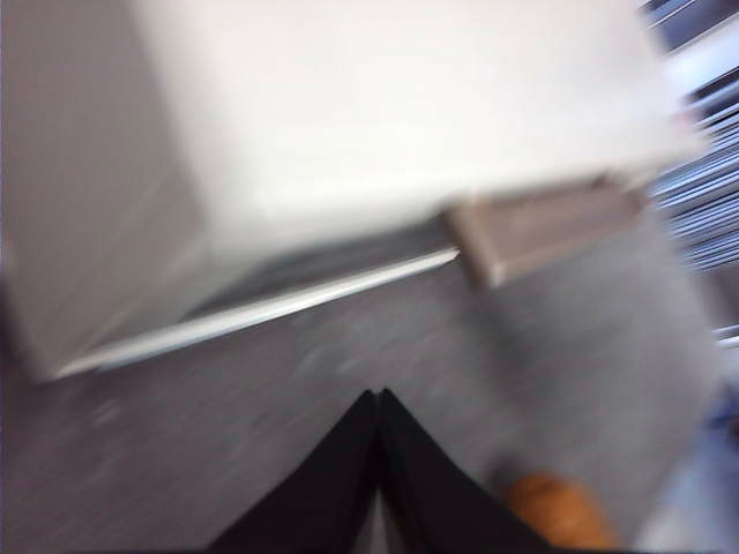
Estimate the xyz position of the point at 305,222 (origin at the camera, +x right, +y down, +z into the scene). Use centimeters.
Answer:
(-1.4, -1.1, 10.1)

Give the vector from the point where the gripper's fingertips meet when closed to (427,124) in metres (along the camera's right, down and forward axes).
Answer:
(0.011, -0.067, 0.005)

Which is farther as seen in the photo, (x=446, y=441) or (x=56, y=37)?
(x=446, y=441)

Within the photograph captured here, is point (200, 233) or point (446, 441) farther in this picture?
point (446, 441)

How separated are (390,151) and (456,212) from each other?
1.75 inches

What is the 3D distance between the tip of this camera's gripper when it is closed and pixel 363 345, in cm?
24.7

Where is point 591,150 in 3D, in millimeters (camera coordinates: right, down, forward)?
(83, -50, 205)

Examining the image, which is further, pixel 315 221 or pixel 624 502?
pixel 624 502

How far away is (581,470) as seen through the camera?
499 millimetres

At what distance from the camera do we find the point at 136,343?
207 mm

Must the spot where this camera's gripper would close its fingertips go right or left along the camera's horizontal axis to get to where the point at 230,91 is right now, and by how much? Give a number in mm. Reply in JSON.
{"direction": "left", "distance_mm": 26}

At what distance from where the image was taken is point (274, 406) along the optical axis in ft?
1.003

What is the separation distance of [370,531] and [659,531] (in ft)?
1.922

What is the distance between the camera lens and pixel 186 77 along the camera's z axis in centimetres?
8.8

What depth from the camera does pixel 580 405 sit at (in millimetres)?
542

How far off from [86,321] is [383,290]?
269 mm

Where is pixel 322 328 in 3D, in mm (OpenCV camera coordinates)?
(-37, 34, 350)

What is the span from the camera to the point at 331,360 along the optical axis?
0.346 m

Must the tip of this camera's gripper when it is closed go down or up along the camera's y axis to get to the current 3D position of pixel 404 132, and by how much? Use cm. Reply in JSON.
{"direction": "up", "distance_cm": 6.3}

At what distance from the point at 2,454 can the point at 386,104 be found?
215 mm

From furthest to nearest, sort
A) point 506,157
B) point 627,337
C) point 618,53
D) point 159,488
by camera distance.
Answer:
point 627,337, point 618,53, point 159,488, point 506,157

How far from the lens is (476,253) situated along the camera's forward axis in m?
0.154

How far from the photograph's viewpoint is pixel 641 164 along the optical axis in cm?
24.8

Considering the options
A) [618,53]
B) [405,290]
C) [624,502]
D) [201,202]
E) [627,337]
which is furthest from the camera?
[627,337]

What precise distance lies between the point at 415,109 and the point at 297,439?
234mm

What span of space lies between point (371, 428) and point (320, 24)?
0.275 ft

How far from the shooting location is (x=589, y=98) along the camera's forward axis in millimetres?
223
